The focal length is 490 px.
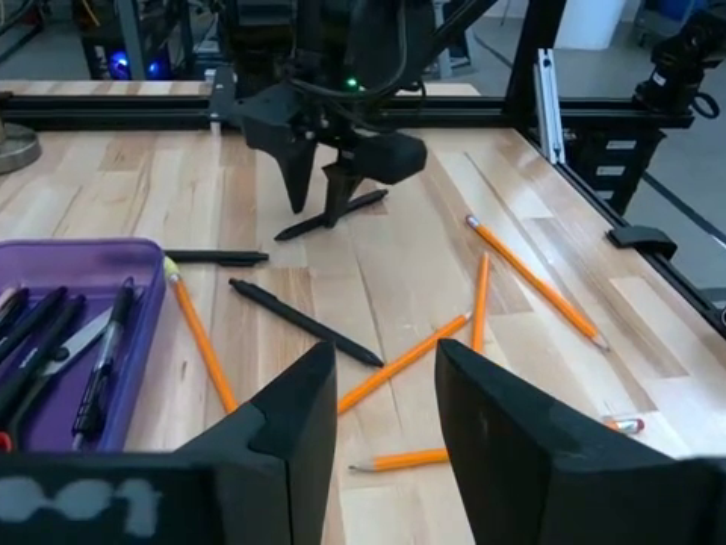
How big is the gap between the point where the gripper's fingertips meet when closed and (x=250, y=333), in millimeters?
263

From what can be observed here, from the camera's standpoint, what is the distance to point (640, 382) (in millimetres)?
351

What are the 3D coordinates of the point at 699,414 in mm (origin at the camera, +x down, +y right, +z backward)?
(95, 226, -333)

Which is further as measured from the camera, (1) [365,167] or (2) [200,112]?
(2) [200,112]

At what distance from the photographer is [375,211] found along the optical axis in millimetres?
502

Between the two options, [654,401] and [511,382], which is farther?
[654,401]

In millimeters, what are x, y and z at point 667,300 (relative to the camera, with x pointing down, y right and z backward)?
(24, 261, -425)

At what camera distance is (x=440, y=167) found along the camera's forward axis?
591 millimetres

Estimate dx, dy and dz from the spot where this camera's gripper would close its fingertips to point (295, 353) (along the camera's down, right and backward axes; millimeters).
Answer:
(37, -54, -236)

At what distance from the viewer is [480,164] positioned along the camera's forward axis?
0.61 m

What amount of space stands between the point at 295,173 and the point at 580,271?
0.893 ft

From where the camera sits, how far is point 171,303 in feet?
1.23

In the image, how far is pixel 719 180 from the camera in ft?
8.55

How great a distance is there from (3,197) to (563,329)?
20.88 inches

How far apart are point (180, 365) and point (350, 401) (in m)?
0.12

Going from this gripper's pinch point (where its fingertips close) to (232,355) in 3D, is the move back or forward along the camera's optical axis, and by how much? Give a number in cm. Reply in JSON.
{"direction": "forward", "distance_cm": 22.9}

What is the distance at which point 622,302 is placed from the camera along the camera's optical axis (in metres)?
0.42

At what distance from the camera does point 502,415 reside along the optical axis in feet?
0.24

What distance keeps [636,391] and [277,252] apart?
299mm

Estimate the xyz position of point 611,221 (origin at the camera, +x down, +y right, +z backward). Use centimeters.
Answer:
(-5.3, 26.1, -52.2)

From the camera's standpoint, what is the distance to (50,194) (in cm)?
48.0

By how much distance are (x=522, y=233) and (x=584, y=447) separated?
1.479ft

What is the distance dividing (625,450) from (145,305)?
0.32 meters

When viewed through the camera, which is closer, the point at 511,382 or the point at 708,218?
the point at 511,382

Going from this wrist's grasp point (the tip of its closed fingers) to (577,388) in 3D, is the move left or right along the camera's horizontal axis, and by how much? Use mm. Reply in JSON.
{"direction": "right", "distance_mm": 141}

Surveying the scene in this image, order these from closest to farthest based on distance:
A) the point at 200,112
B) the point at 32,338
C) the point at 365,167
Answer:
the point at 32,338 < the point at 365,167 < the point at 200,112

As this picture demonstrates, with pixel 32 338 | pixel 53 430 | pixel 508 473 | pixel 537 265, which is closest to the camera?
pixel 508 473
